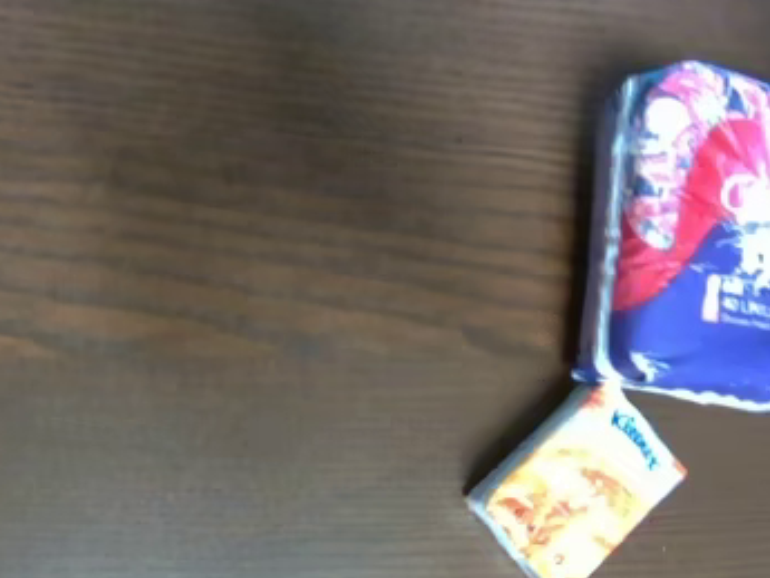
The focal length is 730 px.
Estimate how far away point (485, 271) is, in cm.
31.5
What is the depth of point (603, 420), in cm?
28.8
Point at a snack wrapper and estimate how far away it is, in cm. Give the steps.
Position in the image: (570, 494)
Edge pixels: (508, 555), (644, 422)
Span in the image = sqrt((644 - 508)^2 + (555 - 422)^2) = 190 px
Physical span: about 7.6 cm
Depth = focal length * physical span / span in the image = 730 * 7.6 / 190 = 29.2 cm
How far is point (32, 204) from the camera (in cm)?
28.8
